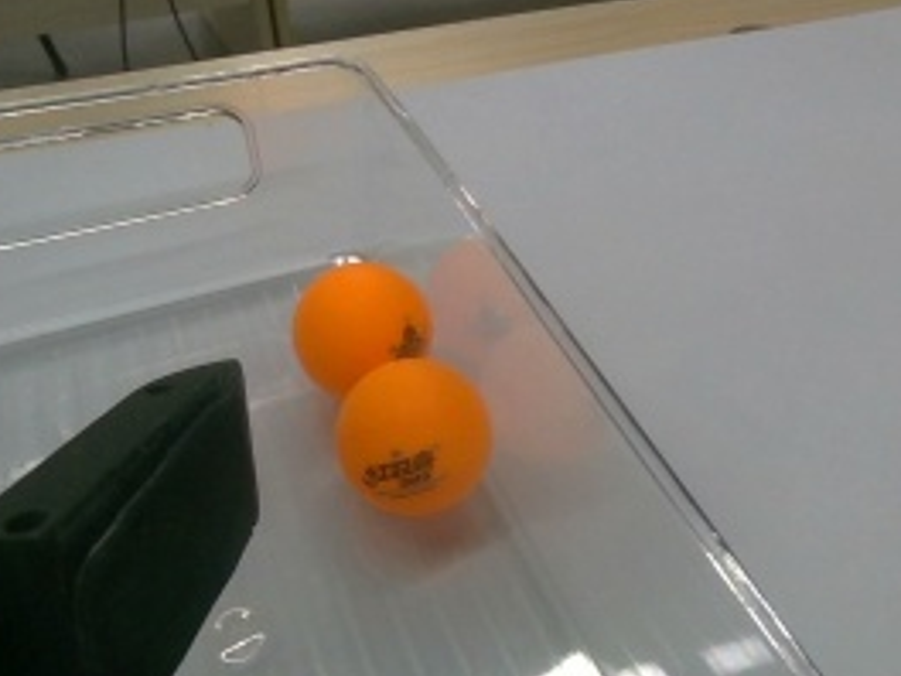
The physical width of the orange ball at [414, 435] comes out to 1.5 inches.
